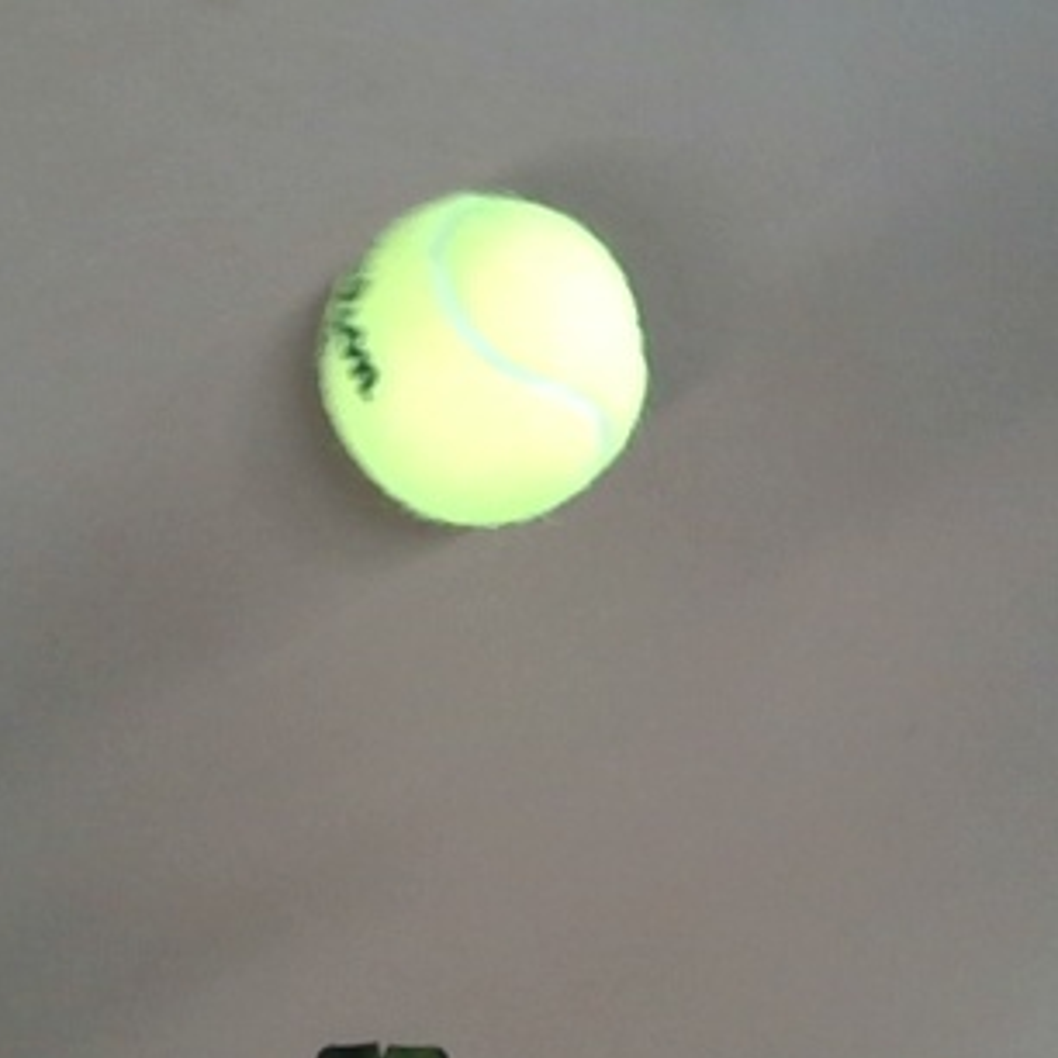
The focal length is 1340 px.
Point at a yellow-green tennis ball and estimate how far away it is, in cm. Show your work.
Location: (482, 371)
Edge pixels: (368, 475), (600, 243)
Size in the image = √((600 - 368)² + (475 - 243)²) = 328 px
Physical size ≈ 6.7 cm
Distance from the camera = focal length × physical size / size in the image = 1340 × 6.7 / 328 = 27.4 cm
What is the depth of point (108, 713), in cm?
32.8
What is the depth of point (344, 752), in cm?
34.0
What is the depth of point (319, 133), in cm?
29.7
